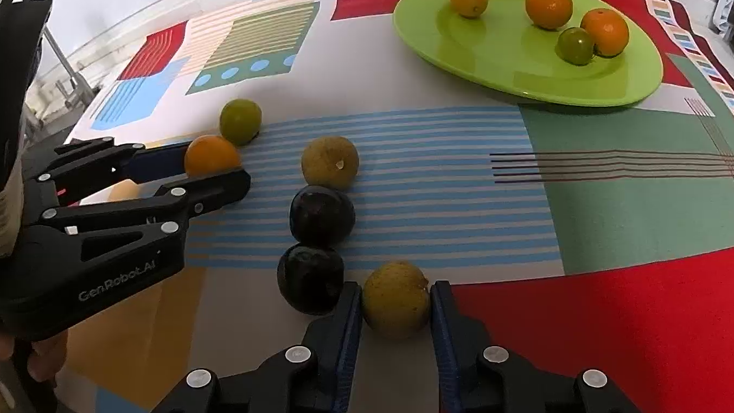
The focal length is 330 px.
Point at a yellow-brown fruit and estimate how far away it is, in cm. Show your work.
Pixel: (395, 306)
Opposite edges: (396, 260), (396, 339)
Apparent span = 339 - 260 = 79 px
True span ≈ 2.7 cm
Distance from the camera = focal length × true span / apparent span = 330 × 2.7 / 79 = 11.3 cm
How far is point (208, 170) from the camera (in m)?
0.153
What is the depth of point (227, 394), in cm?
6.2
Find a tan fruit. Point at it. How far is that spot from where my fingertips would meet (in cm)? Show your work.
Where the fingertips would meet: at (398, 293), depth ≈ 12.9 cm
Tan fruit: at (330, 162), depth ≈ 14.3 cm
Ahead = object depth - fingertip depth = 14.3 - 12.9 = 1.4 cm
Right of the fingertips ≈ -2.9 cm
Down from the fingertips ≈ -5.3 cm
Total distance = √(ahead² + right² + down²) = √(1.4² + (-2.9)² + (-5.3)²) = 6.2 cm
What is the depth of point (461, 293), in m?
0.126
